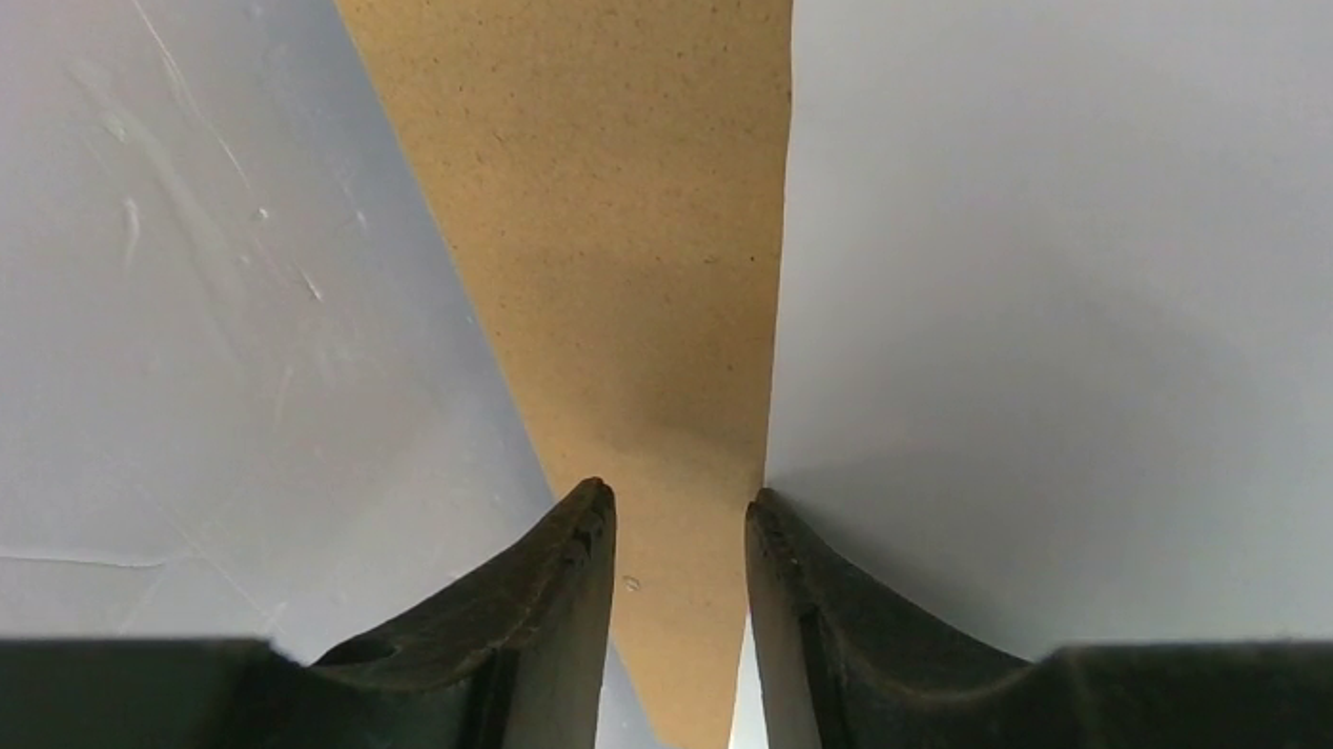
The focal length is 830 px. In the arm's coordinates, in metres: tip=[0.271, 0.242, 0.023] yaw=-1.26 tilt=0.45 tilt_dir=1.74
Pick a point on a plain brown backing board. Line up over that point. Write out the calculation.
Plain brown backing board: pixel (574, 58)
Where the gripper would land: (690, 480)
Error right in the picture ~ -0.015 m
Error up in the picture ~ 0.076 m
Picture right, in the arm's axes = (cos(yaw), sin(yaw)) = (cos(-1.26), sin(-1.26)) = (0.306, -0.952)
Picture up, in the arm's axes = (-sin(yaw), cos(yaw)) = (0.952, 0.306)
Move = error right * picture right + error up * picture up = -0.015 * (0.306, -0.952) + 0.076 * (0.952, 0.306) = (0.068, 0.038) m
Goal = tip + move = (0.271, 0.242) + (0.068, 0.038) = (0.339, 0.280) m
Distance to move = sqrt(0.068**2 + 0.038**2) = 0.078 m
Lined up to begin with (within 0.02 m)? 0.078 >= 0.02, so no
